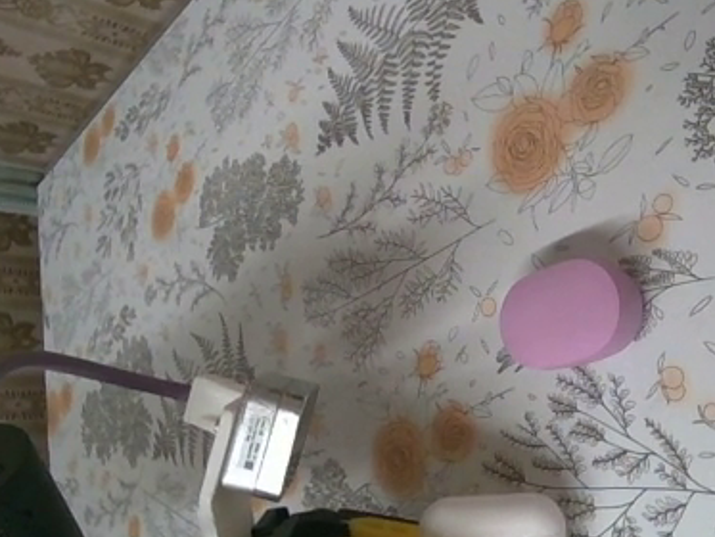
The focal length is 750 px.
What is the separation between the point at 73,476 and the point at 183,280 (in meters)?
0.262

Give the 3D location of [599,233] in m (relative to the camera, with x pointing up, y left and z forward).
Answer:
(0.015, -0.102, 0.309)

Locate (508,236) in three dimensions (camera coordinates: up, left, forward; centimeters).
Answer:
(1.5, -7.1, 34.7)

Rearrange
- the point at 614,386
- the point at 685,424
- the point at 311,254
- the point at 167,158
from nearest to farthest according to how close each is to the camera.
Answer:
the point at 685,424, the point at 614,386, the point at 311,254, the point at 167,158

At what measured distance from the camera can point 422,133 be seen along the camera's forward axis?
0.399 meters

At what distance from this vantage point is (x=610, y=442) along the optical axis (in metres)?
0.294

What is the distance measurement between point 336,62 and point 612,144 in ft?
0.691

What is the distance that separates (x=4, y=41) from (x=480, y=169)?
53.2cm

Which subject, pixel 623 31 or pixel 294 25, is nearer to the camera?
pixel 623 31

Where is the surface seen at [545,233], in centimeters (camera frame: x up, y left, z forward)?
(1.6, -8.5, 33.1)

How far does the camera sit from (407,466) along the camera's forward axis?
1.261 feet

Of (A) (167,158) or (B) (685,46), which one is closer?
(B) (685,46)

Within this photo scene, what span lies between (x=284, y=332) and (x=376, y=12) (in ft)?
0.659

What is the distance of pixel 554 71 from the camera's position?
335 mm

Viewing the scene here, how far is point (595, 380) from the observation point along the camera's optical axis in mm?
302

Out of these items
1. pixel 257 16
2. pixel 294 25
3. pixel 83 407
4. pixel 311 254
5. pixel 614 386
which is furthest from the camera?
pixel 83 407

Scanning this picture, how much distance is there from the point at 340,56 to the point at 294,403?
0.255 meters

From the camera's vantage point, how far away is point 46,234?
83.7 cm

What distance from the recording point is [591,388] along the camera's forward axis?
0.997 ft

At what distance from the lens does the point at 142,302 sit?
64.2 cm

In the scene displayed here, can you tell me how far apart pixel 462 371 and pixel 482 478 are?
0.052 meters

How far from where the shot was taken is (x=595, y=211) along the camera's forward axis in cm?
31.1

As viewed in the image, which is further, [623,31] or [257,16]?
[257,16]
